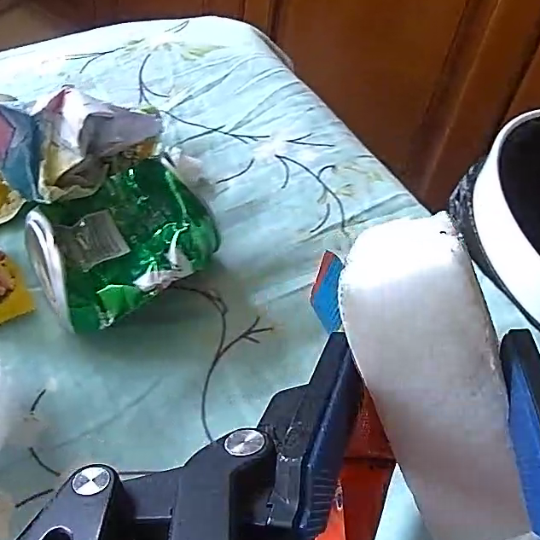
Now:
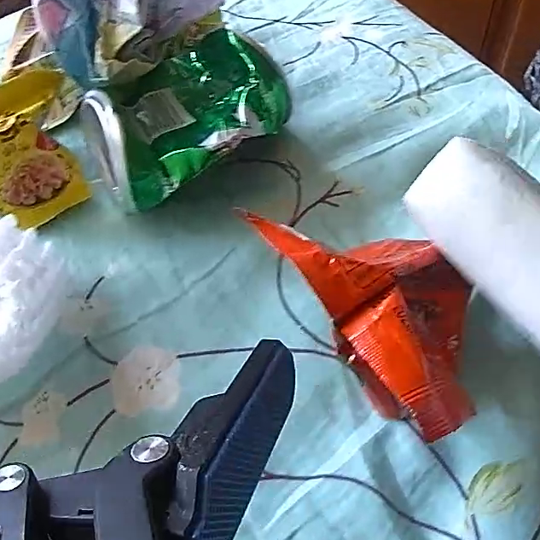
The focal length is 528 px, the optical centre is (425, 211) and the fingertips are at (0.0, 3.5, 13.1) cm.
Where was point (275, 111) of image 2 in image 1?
[204, 250]
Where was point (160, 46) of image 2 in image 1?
[101, 167]
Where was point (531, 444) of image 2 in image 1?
out of view
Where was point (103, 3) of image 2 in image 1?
[47, 125]
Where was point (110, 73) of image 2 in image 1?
[52, 198]
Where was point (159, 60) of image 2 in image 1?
[98, 183]
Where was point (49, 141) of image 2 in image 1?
out of view
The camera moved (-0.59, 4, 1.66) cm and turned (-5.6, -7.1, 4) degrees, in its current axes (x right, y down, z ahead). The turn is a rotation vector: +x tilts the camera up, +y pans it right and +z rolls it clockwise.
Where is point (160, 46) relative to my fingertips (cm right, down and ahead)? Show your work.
In image 1: (101, 167)
Lens distortion: too large to triangulate
Depth by eye ≈ 18.9 cm
Right of the camera ≈ -10.8 cm
Down from the camera ≈ -6.7 cm
Offset = (right, down, depth) − fingertips = (-10.8, -6.7, 18.9) − (0.0, 3.5, 13.1) = (-10.8, -10.2, 5.8) cm
Between the fingers? no
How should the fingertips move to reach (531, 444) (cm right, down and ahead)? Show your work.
In image 1: out of view, so can't triangulate
Depth by eye ≈ 14.6 cm
Right of the camera ≈ 3.2 cm
Down from the camera ≈ 7.1 cm
Offset = (right, down, depth) − fingertips = (3.2, 7.1, 14.6) − (0.0, 3.5, 13.1) = (3.2, 3.6, 1.5) cm
Between the fingers? no
